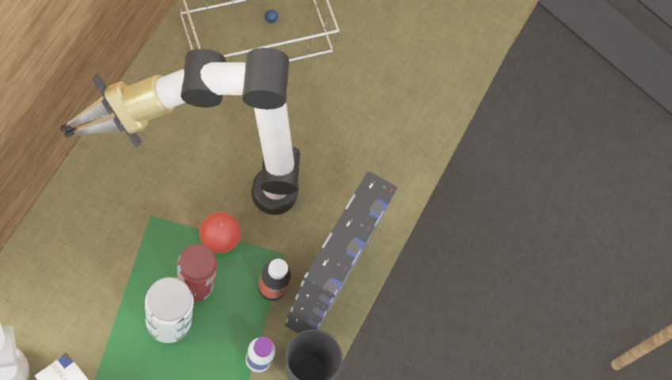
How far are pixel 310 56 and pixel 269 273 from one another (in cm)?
46.4

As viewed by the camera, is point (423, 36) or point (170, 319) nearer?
point (170, 319)

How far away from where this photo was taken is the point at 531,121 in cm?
321.9

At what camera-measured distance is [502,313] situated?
2998 mm

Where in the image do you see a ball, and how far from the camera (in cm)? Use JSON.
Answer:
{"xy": [271, 16], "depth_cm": 211.0}

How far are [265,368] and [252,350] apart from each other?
63 mm

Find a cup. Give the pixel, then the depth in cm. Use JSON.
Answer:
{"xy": [313, 356], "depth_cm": 191.0}

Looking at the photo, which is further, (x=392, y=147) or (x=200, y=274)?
(x=392, y=147)

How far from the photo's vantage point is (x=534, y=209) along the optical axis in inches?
122.87

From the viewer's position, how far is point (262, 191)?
197.1 cm

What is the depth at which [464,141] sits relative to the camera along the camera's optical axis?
124.63 inches

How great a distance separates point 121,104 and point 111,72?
82.3 cm

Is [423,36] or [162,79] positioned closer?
[162,79]

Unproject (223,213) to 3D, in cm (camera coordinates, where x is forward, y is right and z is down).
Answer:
(192.8, -18.8, 3.9)

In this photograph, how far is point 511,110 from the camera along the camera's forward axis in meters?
3.222

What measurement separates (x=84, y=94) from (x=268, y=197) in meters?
0.660

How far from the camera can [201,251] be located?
1.811 meters

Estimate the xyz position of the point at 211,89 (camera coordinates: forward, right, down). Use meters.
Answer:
(1.663, -0.181, -0.145)

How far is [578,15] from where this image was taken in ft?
11.021
